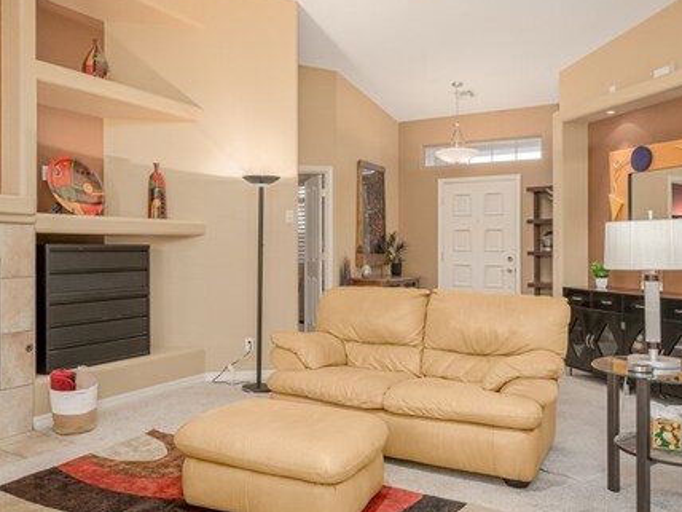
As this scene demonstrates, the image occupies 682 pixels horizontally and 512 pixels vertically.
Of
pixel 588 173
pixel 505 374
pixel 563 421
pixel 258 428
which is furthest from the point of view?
pixel 588 173

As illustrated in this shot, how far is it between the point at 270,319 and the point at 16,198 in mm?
2517

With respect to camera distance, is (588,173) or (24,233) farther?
(588,173)

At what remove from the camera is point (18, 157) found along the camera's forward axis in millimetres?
3781

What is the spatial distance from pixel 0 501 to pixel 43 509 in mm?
254

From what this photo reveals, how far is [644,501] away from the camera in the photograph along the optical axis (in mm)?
2797

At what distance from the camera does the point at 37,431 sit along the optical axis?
3814 mm

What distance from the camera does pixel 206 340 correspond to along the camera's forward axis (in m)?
5.34

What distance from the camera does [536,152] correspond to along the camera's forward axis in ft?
27.0

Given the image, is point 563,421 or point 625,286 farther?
point 625,286

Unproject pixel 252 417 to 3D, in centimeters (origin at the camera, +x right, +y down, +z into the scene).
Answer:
(-40, 73, 279)

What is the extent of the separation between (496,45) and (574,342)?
297 centimetres

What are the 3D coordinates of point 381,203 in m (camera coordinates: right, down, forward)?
(0.52, -0.70, 8.26)

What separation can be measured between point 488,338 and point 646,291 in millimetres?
899

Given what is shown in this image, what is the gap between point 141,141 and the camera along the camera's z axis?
5.04m

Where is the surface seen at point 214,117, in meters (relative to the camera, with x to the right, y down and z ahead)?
(-1.12, -1.22, 5.33)

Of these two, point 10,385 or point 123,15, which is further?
point 123,15

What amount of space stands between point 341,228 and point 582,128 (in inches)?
106

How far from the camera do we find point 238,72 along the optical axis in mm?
5426

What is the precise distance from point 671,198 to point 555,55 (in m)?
1.92

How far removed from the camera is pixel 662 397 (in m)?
4.88

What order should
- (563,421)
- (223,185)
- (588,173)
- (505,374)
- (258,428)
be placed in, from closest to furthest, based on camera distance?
1. (258,428)
2. (505,374)
3. (563,421)
4. (223,185)
5. (588,173)

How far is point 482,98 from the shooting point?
7.97 m
